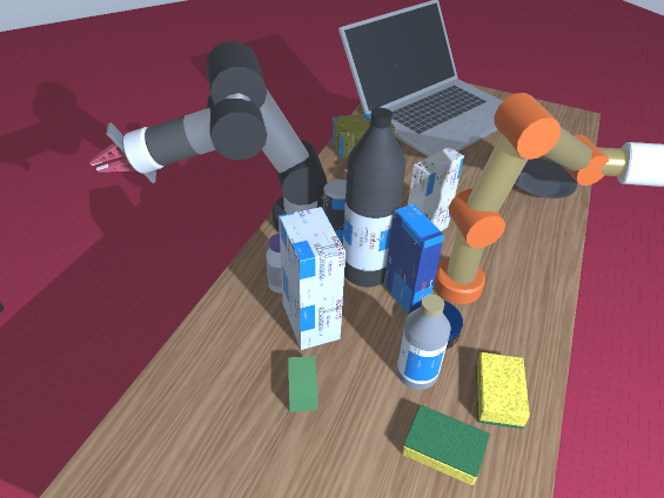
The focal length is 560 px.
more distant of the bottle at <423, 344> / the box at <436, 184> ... the box
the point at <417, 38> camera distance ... 56.6 in
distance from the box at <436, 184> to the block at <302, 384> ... 16.4 in
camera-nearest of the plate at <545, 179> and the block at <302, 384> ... the block
